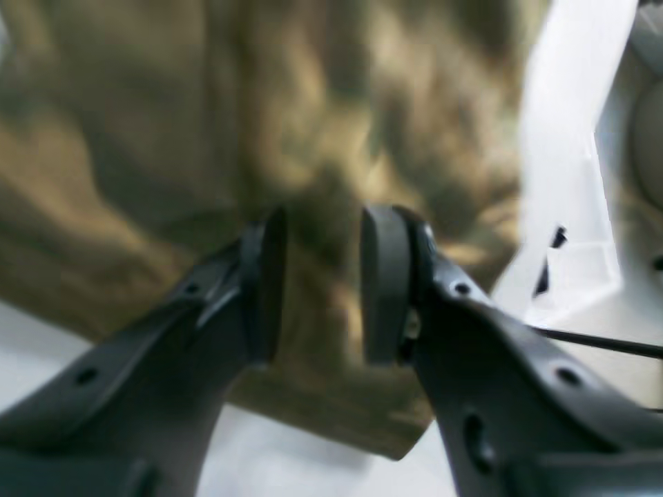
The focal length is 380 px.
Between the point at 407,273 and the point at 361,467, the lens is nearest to the point at 407,273.
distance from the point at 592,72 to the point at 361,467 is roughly 0.269 m
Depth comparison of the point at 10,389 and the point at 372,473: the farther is the point at 372,473.
